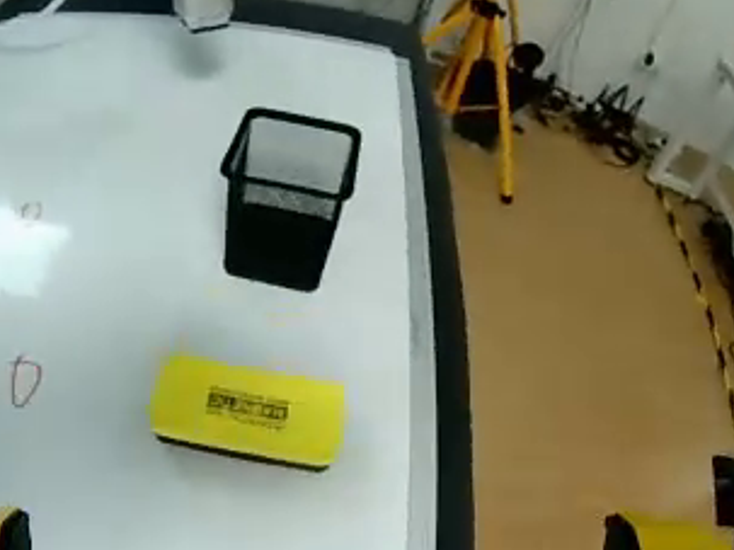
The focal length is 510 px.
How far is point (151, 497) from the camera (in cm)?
26.6
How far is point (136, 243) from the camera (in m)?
0.37
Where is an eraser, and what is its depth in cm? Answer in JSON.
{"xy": [241, 413], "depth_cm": 27.9}
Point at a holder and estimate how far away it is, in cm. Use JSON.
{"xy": [289, 197], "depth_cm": 29.6}
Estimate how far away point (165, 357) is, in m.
0.32
